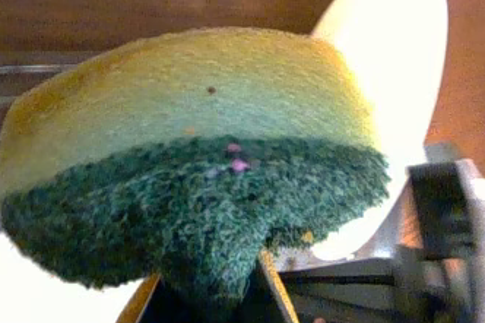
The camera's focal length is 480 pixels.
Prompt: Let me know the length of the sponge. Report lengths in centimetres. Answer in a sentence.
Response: In real life, the sponge is about 5.6cm long.

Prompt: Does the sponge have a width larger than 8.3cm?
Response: no

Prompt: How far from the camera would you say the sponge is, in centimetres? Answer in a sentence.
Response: In camera coordinates, the sponge has a depth of 6.4cm.

